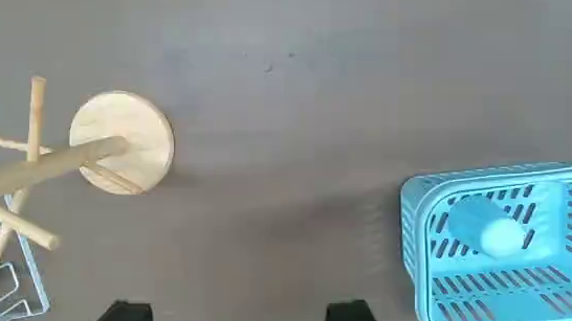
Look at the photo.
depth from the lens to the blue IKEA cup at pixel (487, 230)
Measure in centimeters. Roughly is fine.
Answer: 52
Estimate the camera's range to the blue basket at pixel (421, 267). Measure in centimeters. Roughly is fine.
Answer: 47
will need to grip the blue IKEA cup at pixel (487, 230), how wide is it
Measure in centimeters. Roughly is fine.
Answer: 6
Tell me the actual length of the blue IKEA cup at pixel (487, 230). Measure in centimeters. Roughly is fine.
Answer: 11
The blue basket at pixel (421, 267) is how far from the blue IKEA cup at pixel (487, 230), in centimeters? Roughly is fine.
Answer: 12
